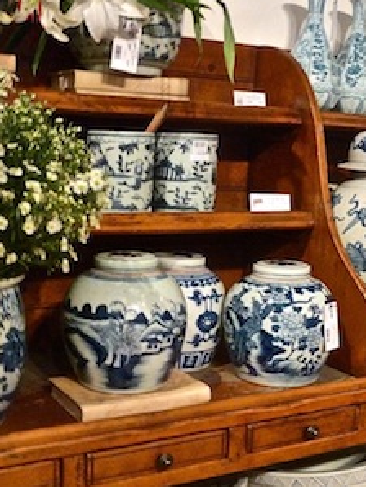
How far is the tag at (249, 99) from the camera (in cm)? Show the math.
Opposite edges: (232, 98), (266, 99)
Actual span ≈ 8.0 cm
Span in pixels = √((266 − 232)² + (99 − 98)²) = 34 px
Focal length ≈ 710 px
Distance = focal length × actual span ÷ span in pixels = 710 × 8.0 ÷ 34 = 167.1 cm
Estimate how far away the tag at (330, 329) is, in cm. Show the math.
Opposite edges: (330, 301), (333, 351)
Actual span ≈ 11.0 cm
Span in pixels = √((333 − 330)² + (351 − 301)²) = 50 px
Distance = focal length × actual span ÷ span in pixels = 710 × 11.0 ÷ 50 = 156.2 cm
